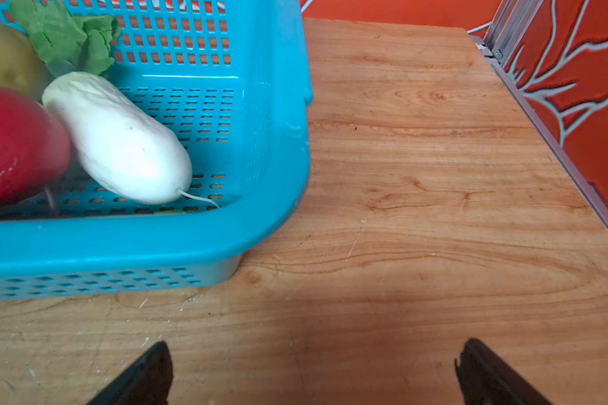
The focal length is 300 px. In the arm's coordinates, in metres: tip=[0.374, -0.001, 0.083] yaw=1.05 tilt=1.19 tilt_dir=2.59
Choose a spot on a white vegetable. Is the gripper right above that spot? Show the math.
White vegetable: at (132, 155)
Where the gripper would land: (304, 394)
Offset right in the image ≈ -0.099 m
Offset up in the image ≈ 0.098 m
Image right, in the arm's axes = (cos(yaw), sin(yaw)) = (cos(1.05), sin(1.05)) = (0.498, 0.867)
Image up, in the arm's axes = (-sin(yaw), cos(yaw)) = (-0.867, 0.498)
Move = offset right * image right + offset up * image up = -0.099 * (0.498, 0.867) + 0.098 * (-0.867, 0.498) = (-0.134, -0.037) m
Goal = tip + move = (0.374, -0.001) + (-0.134, -0.037) = (0.240, -0.038) m
Length of the move = sqrt((-0.134)^2 + (-0.037)^2) = 0.139 m
Lined up (within 0.02 m)? 0.139 >= 0.02, so no
